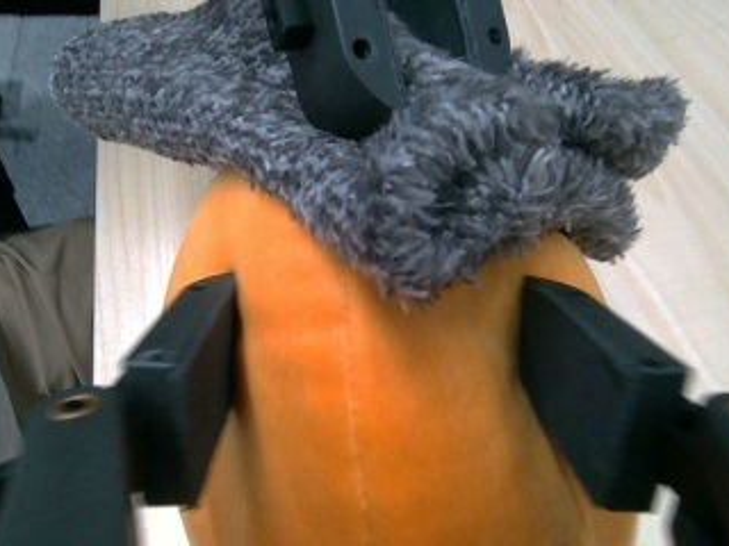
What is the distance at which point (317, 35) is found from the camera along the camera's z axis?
0.080 metres

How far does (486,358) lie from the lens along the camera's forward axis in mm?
81

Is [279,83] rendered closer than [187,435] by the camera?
No

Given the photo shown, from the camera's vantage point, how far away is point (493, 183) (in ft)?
0.258

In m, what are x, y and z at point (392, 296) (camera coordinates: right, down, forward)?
(0.004, 0.003, 0.069)

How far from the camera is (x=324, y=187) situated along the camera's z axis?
0.261 feet

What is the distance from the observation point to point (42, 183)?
3.552 ft

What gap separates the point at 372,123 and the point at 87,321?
278 mm

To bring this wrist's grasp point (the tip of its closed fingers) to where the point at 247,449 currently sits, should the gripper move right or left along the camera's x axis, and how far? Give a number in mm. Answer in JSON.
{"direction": "left", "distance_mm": 20}

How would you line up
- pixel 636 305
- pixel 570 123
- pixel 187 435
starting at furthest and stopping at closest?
pixel 636 305 > pixel 570 123 > pixel 187 435

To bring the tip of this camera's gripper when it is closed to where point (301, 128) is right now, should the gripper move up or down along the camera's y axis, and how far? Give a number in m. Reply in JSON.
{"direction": "up", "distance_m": 0.033}

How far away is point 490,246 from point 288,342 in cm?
3.5

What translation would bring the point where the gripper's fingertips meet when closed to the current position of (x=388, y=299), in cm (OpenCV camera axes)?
(0.3, -0.3, -3.9)

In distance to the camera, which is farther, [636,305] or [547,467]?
[636,305]

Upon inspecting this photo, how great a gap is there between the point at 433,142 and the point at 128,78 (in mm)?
79

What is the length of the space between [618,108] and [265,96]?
0.215 ft

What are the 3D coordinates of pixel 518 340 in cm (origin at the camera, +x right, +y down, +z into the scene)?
(2.7, 1.2, 8.9)

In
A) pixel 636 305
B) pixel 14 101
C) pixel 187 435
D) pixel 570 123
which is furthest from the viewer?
pixel 14 101

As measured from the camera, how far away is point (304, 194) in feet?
0.271

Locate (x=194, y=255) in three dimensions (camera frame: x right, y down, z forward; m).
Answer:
(-0.033, -0.003, 0.094)

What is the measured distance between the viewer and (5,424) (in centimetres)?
25.0

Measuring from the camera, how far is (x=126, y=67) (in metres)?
0.114

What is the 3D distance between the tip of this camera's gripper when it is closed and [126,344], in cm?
12.5

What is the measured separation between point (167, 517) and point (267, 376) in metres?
0.118

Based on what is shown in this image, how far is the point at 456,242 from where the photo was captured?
0.249 ft

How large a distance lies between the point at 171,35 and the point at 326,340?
89 mm

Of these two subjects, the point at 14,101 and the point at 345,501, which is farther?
the point at 14,101
